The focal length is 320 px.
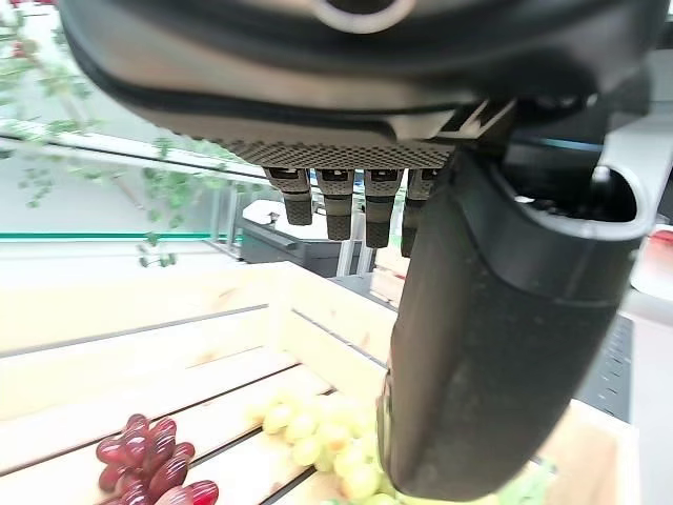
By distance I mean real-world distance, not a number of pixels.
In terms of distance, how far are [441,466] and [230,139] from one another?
9.1cm

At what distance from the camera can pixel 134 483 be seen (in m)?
0.23

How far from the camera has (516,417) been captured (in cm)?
6.9

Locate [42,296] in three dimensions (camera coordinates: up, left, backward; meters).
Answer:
(-0.029, 0.270, -0.276)

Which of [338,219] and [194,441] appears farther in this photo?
[194,441]

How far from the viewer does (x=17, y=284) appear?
26.3 cm

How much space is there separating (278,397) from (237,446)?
5.5cm

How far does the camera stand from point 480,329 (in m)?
0.06

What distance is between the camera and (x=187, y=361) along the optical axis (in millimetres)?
387

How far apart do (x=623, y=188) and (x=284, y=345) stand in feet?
1.49

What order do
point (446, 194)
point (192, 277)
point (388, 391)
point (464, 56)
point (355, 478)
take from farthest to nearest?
point (192, 277) > point (355, 478) > point (388, 391) > point (446, 194) > point (464, 56)

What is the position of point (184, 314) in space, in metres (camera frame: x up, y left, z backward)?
(-0.060, 0.197, -0.374)

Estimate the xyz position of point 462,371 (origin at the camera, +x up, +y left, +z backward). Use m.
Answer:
(-0.022, -0.022, -0.065)

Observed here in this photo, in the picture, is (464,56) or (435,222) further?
(435,222)

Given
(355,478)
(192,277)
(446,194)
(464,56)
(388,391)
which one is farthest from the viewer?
(192,277)

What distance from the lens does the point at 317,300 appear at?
1.401ft

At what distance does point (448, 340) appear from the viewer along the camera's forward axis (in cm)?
6.5

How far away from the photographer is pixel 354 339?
0.39m

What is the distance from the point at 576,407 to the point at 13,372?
0.46 m

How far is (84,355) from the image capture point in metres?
0.31

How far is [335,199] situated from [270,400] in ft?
0.84

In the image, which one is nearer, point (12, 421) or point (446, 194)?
point (446, 194)

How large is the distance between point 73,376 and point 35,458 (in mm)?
77
